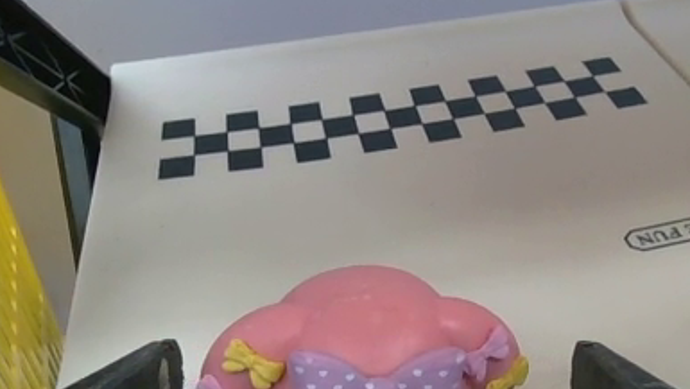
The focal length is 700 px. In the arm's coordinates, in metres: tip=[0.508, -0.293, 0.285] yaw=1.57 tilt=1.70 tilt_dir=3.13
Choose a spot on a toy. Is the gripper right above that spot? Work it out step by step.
Toy: pixel (361, 370)
Spot straight below the gripper: (374, 360)
Offset right in the image: about 0.000 m
Offset up in the image: about -0.022 m
Image right, in the arm's axes = (cos(yaw), sin(yaw)) = (cos(1.57), sin(1.57)) = (0.001, 1.000)
Image up, in the arm's axes = (-sin(yaw), cos(yaw)) = (-1.000, 0.001)
Move = offset right * image right + offset up * image up = 0.000 * (0.001, 1.000) + (-0.022) * (-1.000, 0.001) = (0.022, 0.000) m
Target = tip + move = (0.508, -0.293) + (0.022, 0.000) = (0.530, -0.293) m
Distance to move = sqrt(0.022^2 + 0.000^2) = 0.022 m
Lined up (within 0.02 m)? 0.022 >= 0.02, so no
